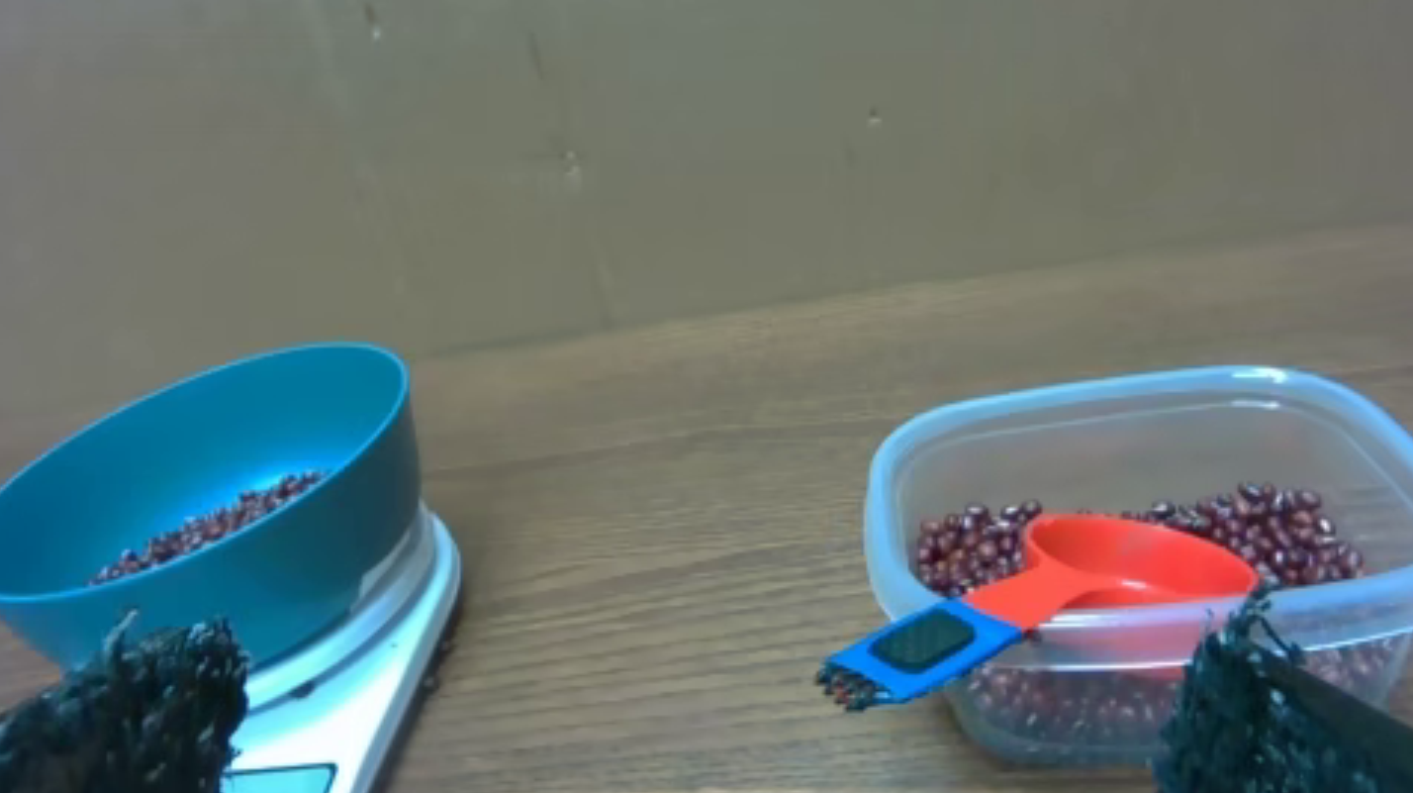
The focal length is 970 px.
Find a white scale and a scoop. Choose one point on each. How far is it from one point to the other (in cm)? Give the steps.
White scale: pixel (330, 699), depth ≈ 34.8 cm
Scoop: pixel (1111, 562), depth ≈ 28.2 cm
Gap across the image ≈ 26.4 cm
Depth gap = 34.8 - 28.2 = 6.6 cm
Total distance = sqrt(gap across the image^2 + depth gap^2) = sqrt(26.4^2 + 6.6^2) = 27.2 cm
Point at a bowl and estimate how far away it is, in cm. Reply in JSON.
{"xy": [298, 408], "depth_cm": 44.5}
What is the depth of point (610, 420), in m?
0.54
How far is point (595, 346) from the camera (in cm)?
64.3
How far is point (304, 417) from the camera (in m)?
0.45
